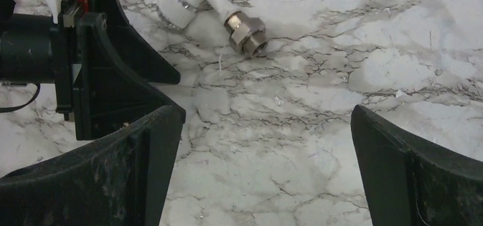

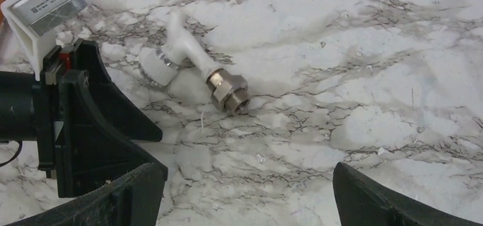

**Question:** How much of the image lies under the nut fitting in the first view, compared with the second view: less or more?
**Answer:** more

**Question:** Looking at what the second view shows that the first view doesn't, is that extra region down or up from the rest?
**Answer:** up

